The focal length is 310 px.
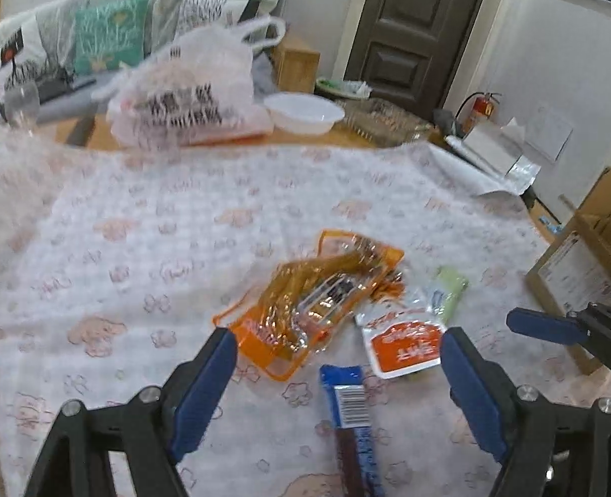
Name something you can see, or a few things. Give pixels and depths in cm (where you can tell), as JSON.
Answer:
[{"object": "white bowl", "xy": [304, 112]}, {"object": "glass", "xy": [21, 106]}, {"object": "green bar", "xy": [448, 290], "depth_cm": 27.1}, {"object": "patterned tablecloth", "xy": [139, 235], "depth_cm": 27.5}, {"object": "cardboard box", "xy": [602, 280], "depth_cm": 20.3}, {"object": "orange clear packet", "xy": [310, 305]}]

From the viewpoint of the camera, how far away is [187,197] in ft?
1.069

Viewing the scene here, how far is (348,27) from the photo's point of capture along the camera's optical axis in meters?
1.410

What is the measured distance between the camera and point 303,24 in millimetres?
1361

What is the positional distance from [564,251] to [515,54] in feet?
6.826

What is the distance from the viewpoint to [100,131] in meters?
0.418

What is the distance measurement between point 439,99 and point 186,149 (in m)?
2.296

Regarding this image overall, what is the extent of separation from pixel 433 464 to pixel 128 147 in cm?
49.7

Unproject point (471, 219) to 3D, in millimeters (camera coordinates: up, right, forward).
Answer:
(42, 236, 394)

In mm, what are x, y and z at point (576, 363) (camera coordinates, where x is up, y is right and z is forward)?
(-133, 300, 228)

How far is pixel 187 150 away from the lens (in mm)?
391

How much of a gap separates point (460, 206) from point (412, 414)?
1.068 feet

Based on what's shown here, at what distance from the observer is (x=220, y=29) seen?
12.17 inches

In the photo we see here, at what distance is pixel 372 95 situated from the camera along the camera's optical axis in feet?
6.463

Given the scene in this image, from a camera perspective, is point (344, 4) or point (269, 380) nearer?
point (269, 380)

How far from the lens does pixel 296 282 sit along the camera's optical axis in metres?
0.239

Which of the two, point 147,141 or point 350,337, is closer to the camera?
point 350,337

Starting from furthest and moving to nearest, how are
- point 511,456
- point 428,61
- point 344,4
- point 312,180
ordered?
1. point 428,61
2. point 344,4
3. point 312,180
4. point 511,456
